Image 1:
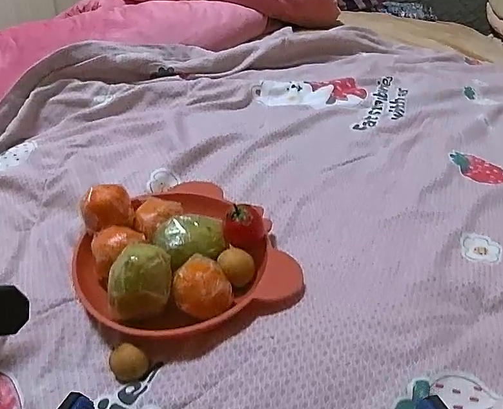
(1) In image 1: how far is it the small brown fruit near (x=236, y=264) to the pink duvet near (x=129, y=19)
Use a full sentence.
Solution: The direct distance between the small brown fruit near (x=236, y=264) and the pink duvet near (x=129, y=19) works out to 55.2cm.
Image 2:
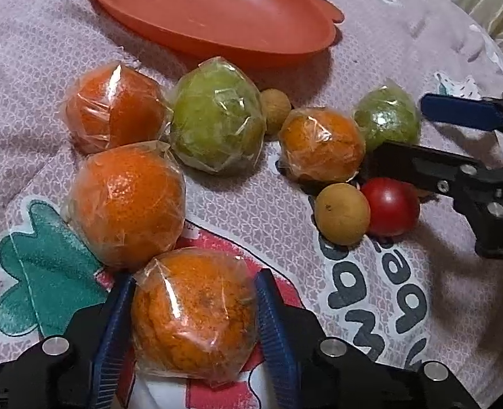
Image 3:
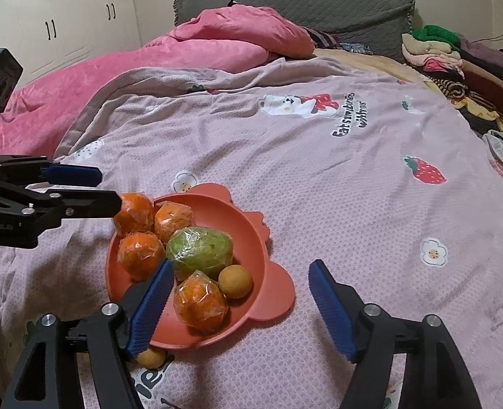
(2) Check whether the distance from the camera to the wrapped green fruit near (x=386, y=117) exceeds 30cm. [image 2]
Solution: Nope
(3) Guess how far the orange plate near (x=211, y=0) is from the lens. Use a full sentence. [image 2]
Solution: The z-distance from the camera to the orange plate near (x=211, y=0) is 20.5cm.
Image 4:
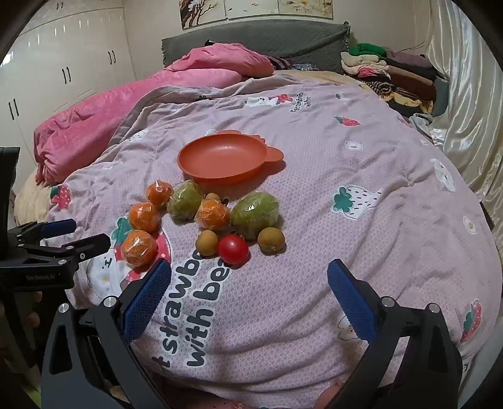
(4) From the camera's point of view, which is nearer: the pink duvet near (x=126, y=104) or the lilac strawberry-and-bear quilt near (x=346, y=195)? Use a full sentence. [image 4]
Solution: In the comparison between the pink duvet near (x=126, y=104) and the lilac strawberry-and-bear quilt near (x=346, y=195), the closer to the camera is the lilac strawberry-and-bear quilt.
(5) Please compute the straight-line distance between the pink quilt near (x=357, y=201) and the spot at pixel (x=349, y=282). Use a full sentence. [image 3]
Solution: The segment joining the pink quilt near (x=357, y=201) and the spot at pixel (x=349, y=282) has a length of 9.2cm.
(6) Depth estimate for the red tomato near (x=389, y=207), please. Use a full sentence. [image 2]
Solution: Relative to the camera, the red tomato near (x=389, y=207) sits at a depth of 15.6cm.
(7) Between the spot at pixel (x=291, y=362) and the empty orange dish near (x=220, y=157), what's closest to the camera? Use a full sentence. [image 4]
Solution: Between the spot at pixel (x=291, y=362) and the empty orange dish near (x=220, y=157), the one closer to the camera is the spot at pixel (x=291, y=362).
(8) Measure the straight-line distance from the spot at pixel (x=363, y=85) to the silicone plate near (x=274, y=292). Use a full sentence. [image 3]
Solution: The distance separating the spot at pixel (x=363, y=85) and the silicone plate near (x=274, y=292) is roughly 60.8cm.
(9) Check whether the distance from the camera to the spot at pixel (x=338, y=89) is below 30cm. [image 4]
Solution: Nope
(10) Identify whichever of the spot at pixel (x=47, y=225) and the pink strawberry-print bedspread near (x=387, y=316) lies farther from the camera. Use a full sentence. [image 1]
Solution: Ranking the spot at pixel (x=47, y=225) and the pink strawberry-print bedspread near (x=387, y=316) by depth, the farther comes out as the spot at pixel (x=47, y=225).
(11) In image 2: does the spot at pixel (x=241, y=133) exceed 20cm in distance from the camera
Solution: Nope
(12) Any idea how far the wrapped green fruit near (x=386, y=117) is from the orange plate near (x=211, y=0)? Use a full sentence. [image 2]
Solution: Going straight from the wrapped green fruit near (x=386, y=117) to the orange plate near (x=211, y=0) covers 13.5cm.
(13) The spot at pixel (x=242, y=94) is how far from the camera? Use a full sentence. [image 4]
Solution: From where the picture was taken, the spot at pixel (x=242, y=94) is about 60.4cm away.
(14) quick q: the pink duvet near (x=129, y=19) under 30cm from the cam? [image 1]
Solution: Nope
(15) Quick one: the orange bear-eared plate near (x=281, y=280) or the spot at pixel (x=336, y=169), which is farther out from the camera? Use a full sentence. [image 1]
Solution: Between the orange bear-eared plate near (x=281, y=280) and the spot at pixel (x=336, y=169), the one that lies farther from the camera is the spot at pixel (x=336, y=169).
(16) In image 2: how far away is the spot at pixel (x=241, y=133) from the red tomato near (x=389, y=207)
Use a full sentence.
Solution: The distance separating the red tomato near (x=389, y=207) and the spot at pixel (x=241, y=133) is roughly 7.7cm.
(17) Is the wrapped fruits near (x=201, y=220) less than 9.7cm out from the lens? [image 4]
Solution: Nope
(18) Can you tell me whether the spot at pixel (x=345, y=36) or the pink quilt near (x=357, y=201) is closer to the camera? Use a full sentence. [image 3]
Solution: The nearer to the camera, of the spot at pixel (x=345, y=36) and the pink quilt near (x=357, y=201), is the pink quilt near (x=357, y=201).
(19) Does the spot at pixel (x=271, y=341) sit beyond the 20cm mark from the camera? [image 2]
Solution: Nope
